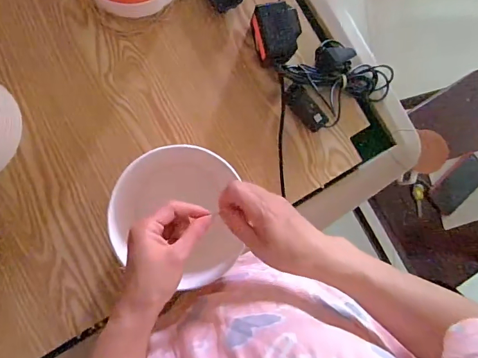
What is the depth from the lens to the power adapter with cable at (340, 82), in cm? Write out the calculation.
Edge pixels: (295, 116), (388, 66)
Physical size across the line of sight ≈ 16.6 cm
Apparent size = √((388 − 295)² + (116 − 66)²) = 106 px
Focal length ≈ 390 px
Distance from the camera = focal length × physical size / apparent size = 390 × 16.6 / 106 = 61.1 cm
